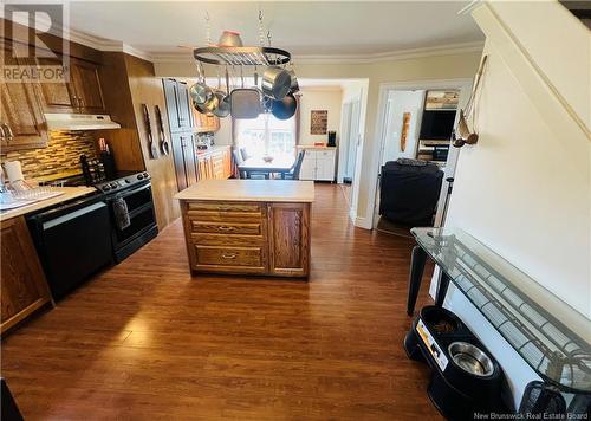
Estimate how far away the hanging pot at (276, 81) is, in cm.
181.9
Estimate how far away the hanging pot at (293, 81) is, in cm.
200.4
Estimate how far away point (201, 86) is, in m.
2.119
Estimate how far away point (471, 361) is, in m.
1.491
